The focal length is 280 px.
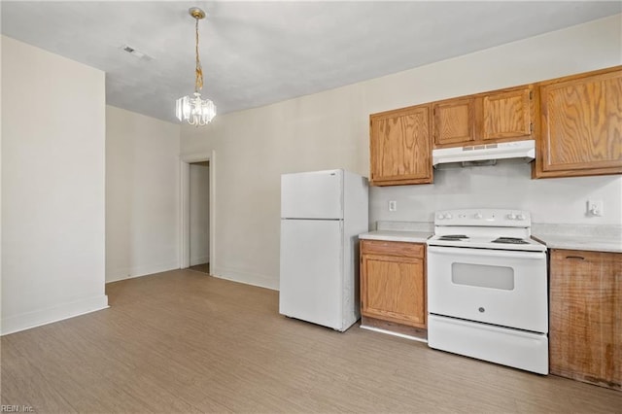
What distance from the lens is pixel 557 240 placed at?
86.6 inches

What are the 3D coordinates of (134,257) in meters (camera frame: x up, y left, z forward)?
(-0.83, 2.94, 4.73)

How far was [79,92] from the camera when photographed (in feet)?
10.3

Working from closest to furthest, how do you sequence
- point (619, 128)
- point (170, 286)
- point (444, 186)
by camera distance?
point (619, 128)
point (444, 186)
point (170, 286)

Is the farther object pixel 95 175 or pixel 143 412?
pixel 95 175

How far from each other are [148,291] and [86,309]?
86 centimetres

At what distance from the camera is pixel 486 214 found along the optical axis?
2.68 m

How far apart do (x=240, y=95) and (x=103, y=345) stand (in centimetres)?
324

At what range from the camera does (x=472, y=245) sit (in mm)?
2246

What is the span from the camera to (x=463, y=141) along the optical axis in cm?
255

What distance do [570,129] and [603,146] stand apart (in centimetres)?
23

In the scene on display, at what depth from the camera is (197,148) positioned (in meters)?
5.19

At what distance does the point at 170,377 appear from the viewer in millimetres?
1983

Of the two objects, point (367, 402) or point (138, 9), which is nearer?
point (367, 402)

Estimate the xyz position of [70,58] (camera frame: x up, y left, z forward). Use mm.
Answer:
(1585, 2572, 3033)

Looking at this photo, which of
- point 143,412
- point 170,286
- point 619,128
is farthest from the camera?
point 170,286

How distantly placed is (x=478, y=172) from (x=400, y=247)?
109 cm

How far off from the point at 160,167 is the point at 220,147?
47.6 inches

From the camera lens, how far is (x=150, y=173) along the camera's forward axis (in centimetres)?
496

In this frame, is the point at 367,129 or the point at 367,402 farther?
the point at 367,129

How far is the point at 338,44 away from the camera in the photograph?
2.70 meters

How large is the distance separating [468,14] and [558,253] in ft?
6.42

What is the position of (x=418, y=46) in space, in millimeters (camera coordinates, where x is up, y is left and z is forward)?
(1547, -1033, 2729)
